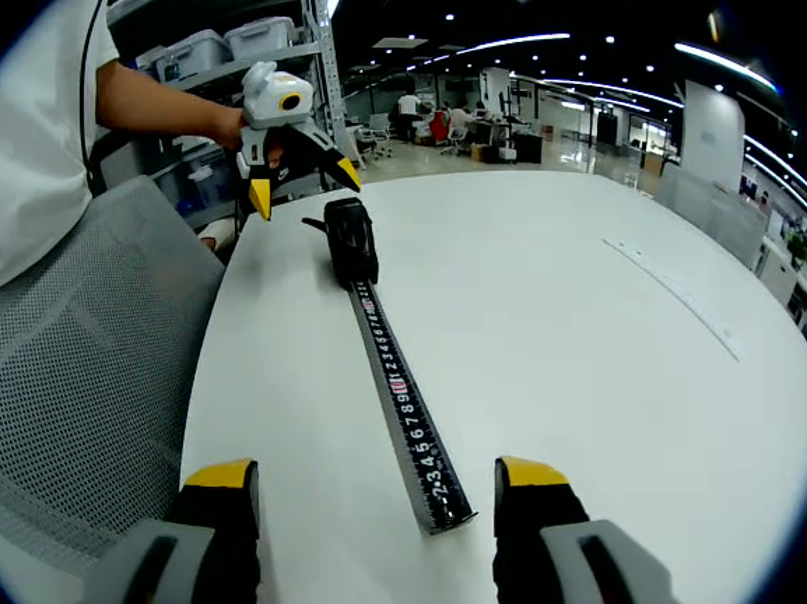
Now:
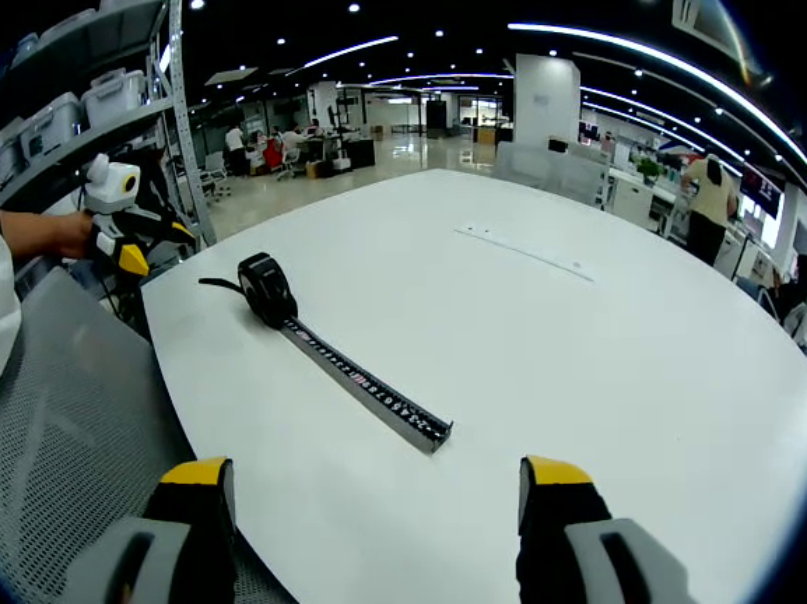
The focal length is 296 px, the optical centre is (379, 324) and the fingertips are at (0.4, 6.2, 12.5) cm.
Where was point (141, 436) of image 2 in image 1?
[165, 351]
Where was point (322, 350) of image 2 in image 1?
[378, 331]
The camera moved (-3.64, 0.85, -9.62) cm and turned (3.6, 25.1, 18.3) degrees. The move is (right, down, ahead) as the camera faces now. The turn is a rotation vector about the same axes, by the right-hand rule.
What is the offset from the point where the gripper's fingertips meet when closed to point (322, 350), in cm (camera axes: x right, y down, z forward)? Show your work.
Match in image 1: (378, 331)
Lens distortion: small
With the camera's turn undone = (378, 331) rotated by (-3.6, -25.1, -18.3) degrees = (247, 374)
Parallax in x = 247 - 322 = -75 px
Pixels from centre = 247 - 379 = -132 px
Depth = (focal length × move right - pixels from centre × move ahead) / parallax = (296 × (-3.64) - (-132) × (-9.62)) / (-75) = (-1077.44 - 1269.84) / (-75) = -2347.28 / (-75) = 31.3 cm
Right of the camera ≈ -6.2 cm
Down from the camera ≈ 2.8 cm
Offset = (right, down, depth) - fingertips = (-6.2, 2.8, 31.3) - (0.4, 6.2, 12.5) = (-6.6, -3.4, 18.8) cm
Between the fingers? no
